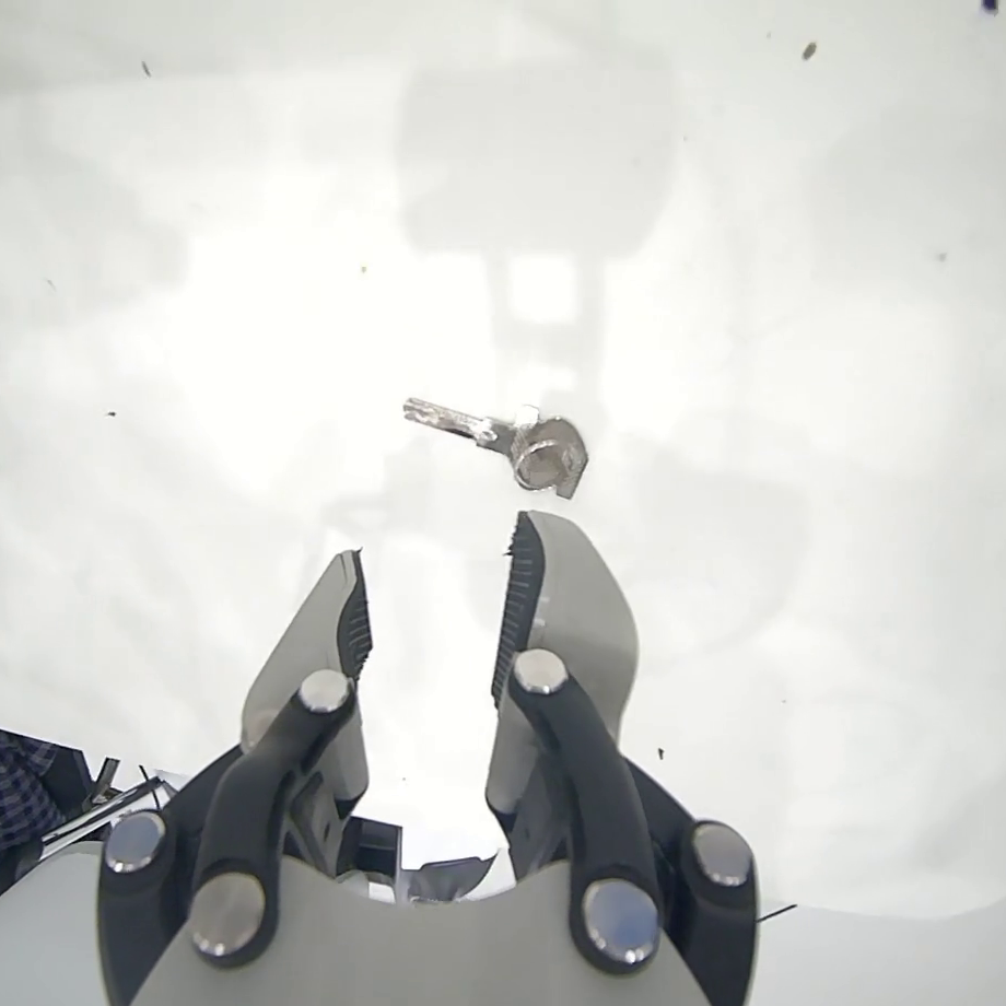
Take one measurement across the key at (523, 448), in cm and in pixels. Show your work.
True span ~ 6.0 cm
Endpoints: (416, 424), (586, 463)
Span in the image = sqrt((586 - 416)**2 + (463 - 424)**2) = 174 px
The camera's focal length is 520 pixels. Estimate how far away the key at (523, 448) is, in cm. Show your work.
Depth = focal length * true span / span in the image = 520 * 6.0 / 174 = 17.9 cm
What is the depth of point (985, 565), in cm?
16.3
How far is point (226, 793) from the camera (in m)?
0.069
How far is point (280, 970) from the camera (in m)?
0.054
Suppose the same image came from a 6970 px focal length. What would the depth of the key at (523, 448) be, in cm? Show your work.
Depth = focal length * true span / span in the image = 6970 * 6.0 / 174 = 240.3 cm
